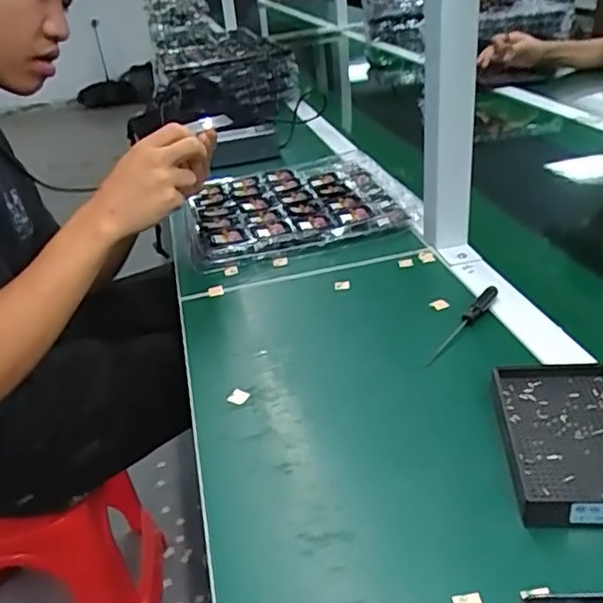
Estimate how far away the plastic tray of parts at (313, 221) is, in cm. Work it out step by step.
Edge pixels: (190, 244), (398, 202)
Physical size parallel to the image plane ~ 29.7 cm
Size in the image = sqrt((398 - 190)**2 + (244 - 202)**2) = 212 px
Focal length ~ 620 px
Depth = focal length * physical size / size in the image = 620 * 29.7 / 212 = 86.9 cm
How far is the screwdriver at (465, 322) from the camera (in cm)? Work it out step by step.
Edge pixels: (495, 286), (427, 366)
Physical size parallel to the image plane ~ 9.9 cm
Size in the image = sqrt((495 - 427)**2 + (366 - 286)**2) = 105 px
Depth = focal length * physical size / size in the image = 620 * 9.9 / 105 = 58.5 cm
